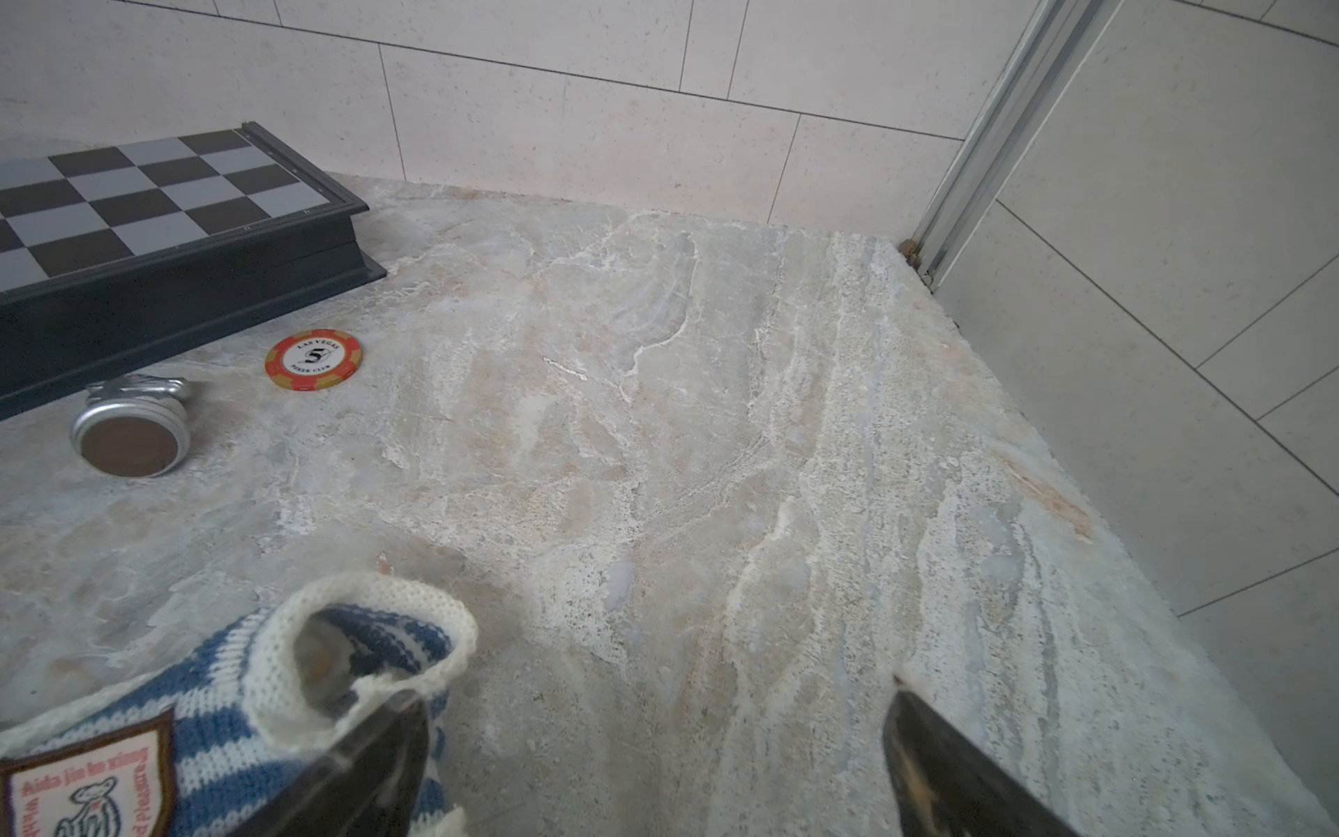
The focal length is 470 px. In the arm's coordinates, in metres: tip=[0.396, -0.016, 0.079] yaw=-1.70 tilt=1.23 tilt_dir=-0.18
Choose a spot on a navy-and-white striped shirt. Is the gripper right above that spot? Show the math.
Navy-and-white striped shirt: pixel (217, 725)
Where the gripper would land: (610, 793)
Offset right in the image ≈ -0.108 m
Offset up in the image ≈ 0.010 m
Image right, in the arm's axes = (cos(yaw), sin(yaw)) = (cos(-1.70), sin(-1.70)) = (-0.129, -0.992)
Image up, in the arm's axes = (-sin(yaw), cos(yaw)) = (0.992, -0.129)
Move = offset right × image right + offset up × image up = -0.108 × (-0.129, -0.992) + 0.010 × (0.992, -0.129) = (0.024, 0.106) m
New position = tip + move = (0.396, -0.016) + (0.024, 0.106) = (0.420, 0.090) m
Length of the move = √(0.024² + 0.106²) = 0.109 m
Lined up (within 0.02 m)? 0.109 ≥ 0.02, so no
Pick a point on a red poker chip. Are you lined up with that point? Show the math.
Red poker chip: pixel (312, 360)
Where the gripper would land: (610, 793)
Offset right in the image ≈ -0.152 m
Offset up in the image ≈ 0.159 m
Image right, in the arm's axes = (cos(yaw), sin(yaw)) = (cos(-1.70), sin(-1.70)) = (-0.129, -0.992)
Image up, in the arm's axes = (-sin(yaw), cos(yaw)) = (0.992, -0.129)
Move = offset right × image right + offset up × image up = -0.152 × (-0.129, -0.992) + 0.159 × (0.992, -0.129) = (0.177, 0.130) m
New position = tip + move = (0.396, -0.016) + (0.177, 0.130) = (0.573, 0.114) m
Length of the move = √(0.177² + 0.130²) = 0.220 m
Lined up (within 0.02 m)? 0.220 ≥ 0.02, so no
